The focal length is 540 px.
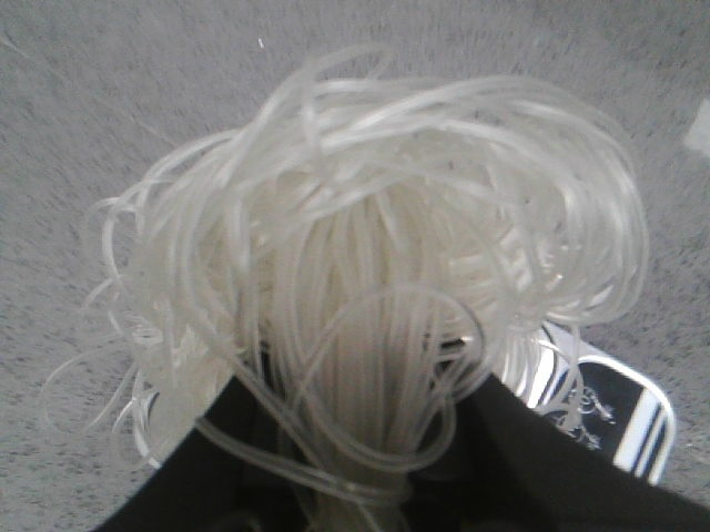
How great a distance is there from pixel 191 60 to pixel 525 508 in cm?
35.3

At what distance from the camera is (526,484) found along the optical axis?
0.205 ft

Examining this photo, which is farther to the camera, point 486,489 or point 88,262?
point 88,262

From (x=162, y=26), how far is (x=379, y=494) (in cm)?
36.8

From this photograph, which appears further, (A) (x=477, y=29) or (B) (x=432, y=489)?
(A) (x=477, y=29)

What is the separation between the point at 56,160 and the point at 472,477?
0.332 metres

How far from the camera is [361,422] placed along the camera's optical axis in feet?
0.292

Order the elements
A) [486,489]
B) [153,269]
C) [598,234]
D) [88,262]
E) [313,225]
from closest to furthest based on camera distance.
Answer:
[486,489] → [313,225] → [153,269] → [598,234] → [88,262]

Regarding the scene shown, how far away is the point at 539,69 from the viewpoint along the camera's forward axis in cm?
33.9

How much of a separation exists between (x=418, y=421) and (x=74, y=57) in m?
0.368

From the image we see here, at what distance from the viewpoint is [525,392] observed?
0.240m

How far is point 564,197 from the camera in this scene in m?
0.140

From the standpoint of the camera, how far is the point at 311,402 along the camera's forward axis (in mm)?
85

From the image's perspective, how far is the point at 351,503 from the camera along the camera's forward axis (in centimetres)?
7.7

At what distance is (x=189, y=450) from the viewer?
74mm

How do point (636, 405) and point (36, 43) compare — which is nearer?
point (636, 405)

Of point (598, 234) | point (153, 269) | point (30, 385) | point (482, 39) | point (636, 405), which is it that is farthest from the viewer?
point (482, 39)

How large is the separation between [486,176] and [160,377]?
136 millimetres

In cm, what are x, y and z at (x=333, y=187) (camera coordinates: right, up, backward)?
(-0.4, 1.0, -10.3)

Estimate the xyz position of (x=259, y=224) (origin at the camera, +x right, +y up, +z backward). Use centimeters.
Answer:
(-1.9, 0.3, -10.4)

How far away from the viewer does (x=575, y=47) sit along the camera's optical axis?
34.6cm

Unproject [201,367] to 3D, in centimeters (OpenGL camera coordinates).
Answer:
(-4.0, -3.3, -14.2)

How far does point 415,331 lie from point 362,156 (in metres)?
0.036
